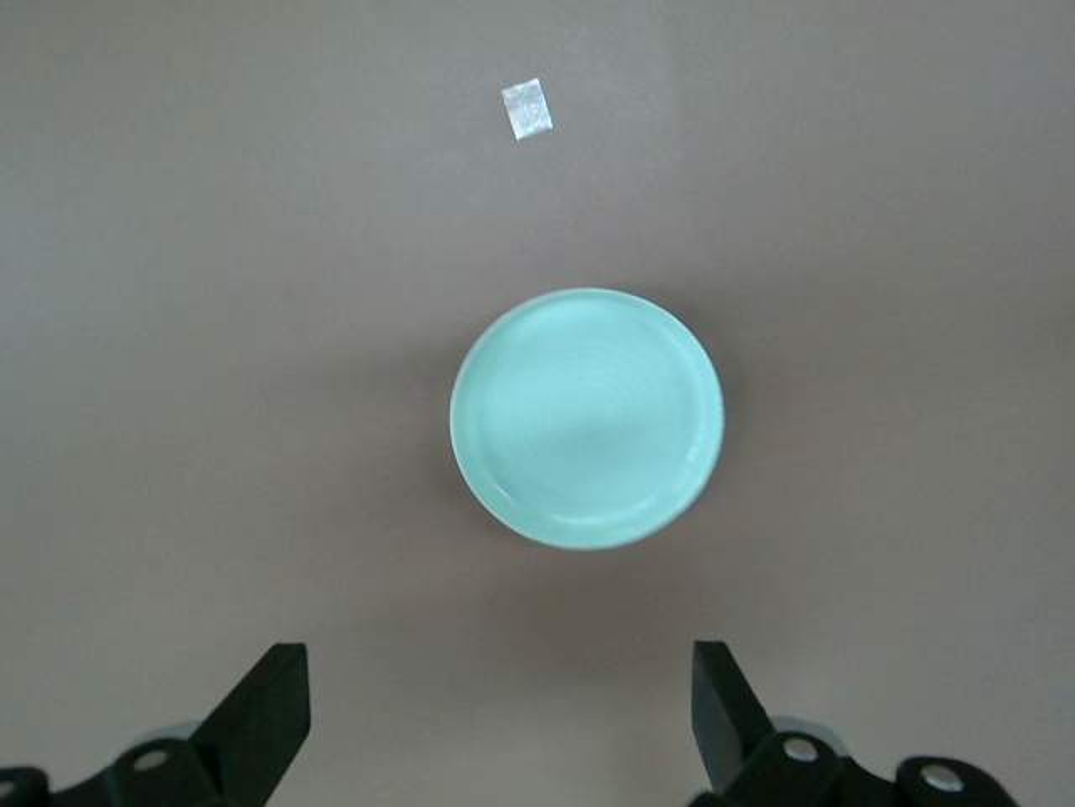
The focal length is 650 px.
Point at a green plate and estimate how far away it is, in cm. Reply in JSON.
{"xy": [588, 404], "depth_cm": 44.9}
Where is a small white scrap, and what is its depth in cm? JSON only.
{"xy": [524, 100], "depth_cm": 39.4}
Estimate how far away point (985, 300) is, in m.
0.432
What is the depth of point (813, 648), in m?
0.509
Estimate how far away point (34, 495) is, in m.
0.465
